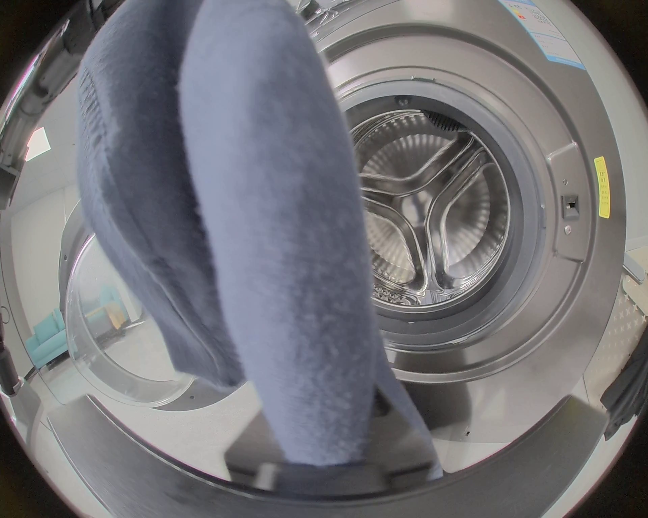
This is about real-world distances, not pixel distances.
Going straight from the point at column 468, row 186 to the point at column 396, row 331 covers 14.6 inches.
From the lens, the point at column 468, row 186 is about 12.6 inches away.
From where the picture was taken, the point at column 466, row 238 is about 14.1 inches away.
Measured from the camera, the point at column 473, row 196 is 12.7 inches away.
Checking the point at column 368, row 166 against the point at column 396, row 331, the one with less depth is the point at column 396, row 331.
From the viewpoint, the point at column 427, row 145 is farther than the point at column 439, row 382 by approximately 5.9 inches.
